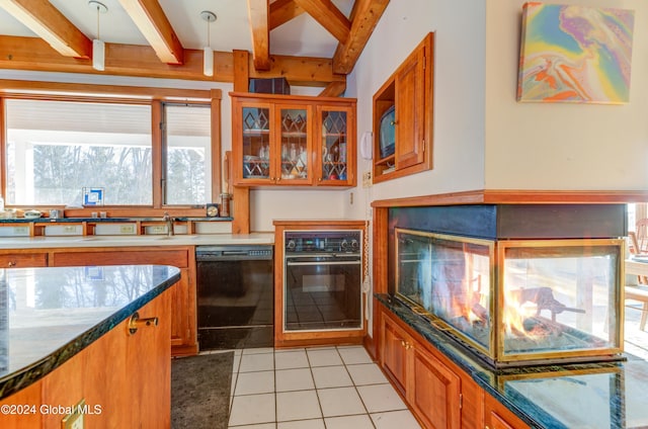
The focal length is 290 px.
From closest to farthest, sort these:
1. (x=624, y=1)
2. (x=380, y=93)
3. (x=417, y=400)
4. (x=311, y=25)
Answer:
1. (x=624, y=1)
2. (x=417, y=400)
3. (x=380, y=93)
4. (x=311, y=25)

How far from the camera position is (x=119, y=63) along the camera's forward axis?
2.79 meters

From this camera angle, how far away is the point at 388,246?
221cm

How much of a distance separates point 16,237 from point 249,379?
260cm

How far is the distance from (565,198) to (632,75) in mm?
551

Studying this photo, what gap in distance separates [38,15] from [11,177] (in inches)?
65.1

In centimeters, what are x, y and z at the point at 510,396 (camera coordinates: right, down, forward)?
(60, 59, 95)

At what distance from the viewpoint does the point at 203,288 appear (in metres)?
2.42

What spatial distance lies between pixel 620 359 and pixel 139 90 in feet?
13.0

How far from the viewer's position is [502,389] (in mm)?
991

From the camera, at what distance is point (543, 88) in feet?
3.37

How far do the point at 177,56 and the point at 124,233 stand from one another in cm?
178

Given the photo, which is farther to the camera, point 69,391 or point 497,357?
point 497,357

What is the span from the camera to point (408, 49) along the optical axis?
169cm

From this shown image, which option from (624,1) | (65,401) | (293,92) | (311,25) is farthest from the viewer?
(293,92)

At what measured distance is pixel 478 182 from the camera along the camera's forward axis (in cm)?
108

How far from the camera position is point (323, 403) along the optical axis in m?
1.81

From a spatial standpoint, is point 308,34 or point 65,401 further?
point 308,34

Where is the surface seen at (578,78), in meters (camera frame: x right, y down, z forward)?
(0.89, -0.48, 1.03)

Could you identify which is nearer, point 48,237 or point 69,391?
point 69,391

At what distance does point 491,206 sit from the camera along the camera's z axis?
1.11 metres

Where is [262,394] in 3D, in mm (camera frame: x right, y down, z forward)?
(-395, 1158, 1899)

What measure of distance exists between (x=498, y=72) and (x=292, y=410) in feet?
6.47
